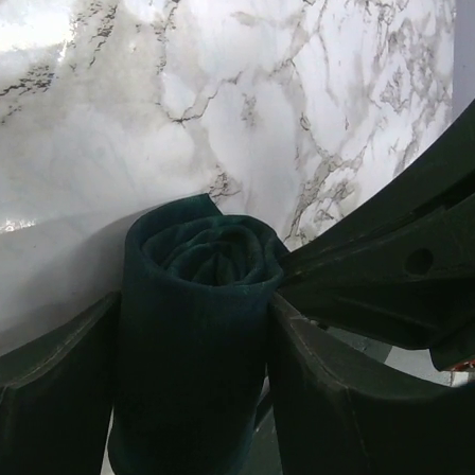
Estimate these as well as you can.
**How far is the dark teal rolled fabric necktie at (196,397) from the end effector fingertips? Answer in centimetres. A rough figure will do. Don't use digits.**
Four centimetres.

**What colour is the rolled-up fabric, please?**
Dark teal

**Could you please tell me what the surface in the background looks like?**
White marble with grey veins

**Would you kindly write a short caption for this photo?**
A roll of dark fabric sits between black gripper fingers in front of a marble-patterned surface.

